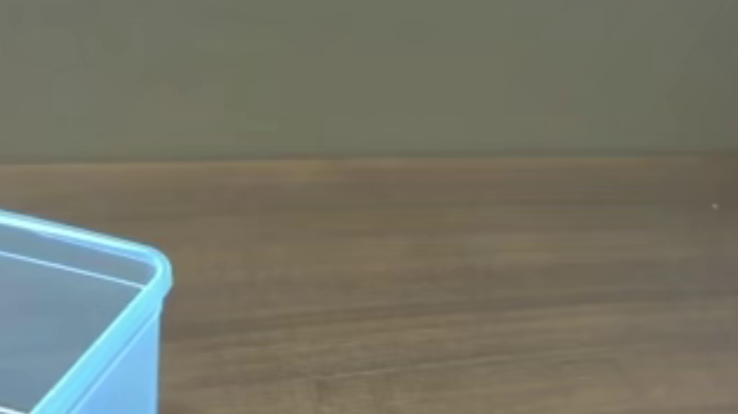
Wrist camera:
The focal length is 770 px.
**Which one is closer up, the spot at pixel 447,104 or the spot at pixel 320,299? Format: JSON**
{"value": "spot at pixel 320,299"}

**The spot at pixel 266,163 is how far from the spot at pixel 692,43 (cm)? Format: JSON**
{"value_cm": 39}

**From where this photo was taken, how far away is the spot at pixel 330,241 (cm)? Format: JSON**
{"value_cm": 51}

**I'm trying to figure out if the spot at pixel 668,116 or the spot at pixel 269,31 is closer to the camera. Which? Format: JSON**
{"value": "spot at pixel 269,31"}

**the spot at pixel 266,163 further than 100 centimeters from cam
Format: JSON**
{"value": false}

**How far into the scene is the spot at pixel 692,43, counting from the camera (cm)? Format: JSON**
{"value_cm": 68}

